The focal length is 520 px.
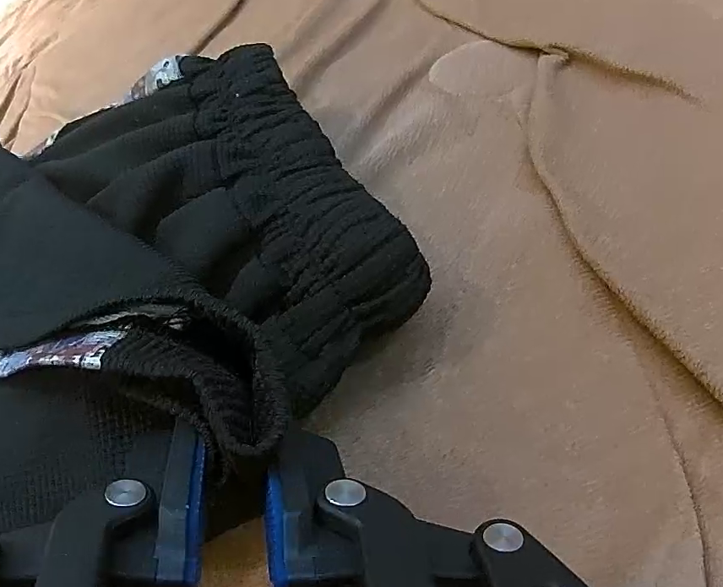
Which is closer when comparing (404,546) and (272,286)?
(404,546)

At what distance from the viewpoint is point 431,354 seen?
0.173 meters

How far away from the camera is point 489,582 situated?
0.069m

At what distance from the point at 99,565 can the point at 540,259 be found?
0.533 ft

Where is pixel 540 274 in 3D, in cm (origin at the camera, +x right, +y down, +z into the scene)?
(6.2, -0.6, 17.7)

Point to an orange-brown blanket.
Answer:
(618, 95)

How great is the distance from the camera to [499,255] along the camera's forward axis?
18.6cm

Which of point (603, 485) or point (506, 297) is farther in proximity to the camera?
point (506, 297)

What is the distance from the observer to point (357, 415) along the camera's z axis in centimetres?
16.7

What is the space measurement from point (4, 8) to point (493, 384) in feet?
3.737

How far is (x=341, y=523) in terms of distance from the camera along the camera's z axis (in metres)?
0.080

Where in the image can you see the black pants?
[257,198]

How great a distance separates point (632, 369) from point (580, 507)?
0.145 feet

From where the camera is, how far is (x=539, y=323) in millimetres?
168

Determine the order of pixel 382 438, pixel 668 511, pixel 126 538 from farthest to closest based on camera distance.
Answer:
1. pixel 382 438
2. pixel 668 511
3. pixel 126 538

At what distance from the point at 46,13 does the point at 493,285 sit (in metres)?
0.889

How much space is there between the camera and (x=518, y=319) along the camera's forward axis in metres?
0.171

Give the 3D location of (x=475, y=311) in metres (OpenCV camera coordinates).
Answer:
(0.039, 0.006, 0.177)

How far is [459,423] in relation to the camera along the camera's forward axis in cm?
15.8
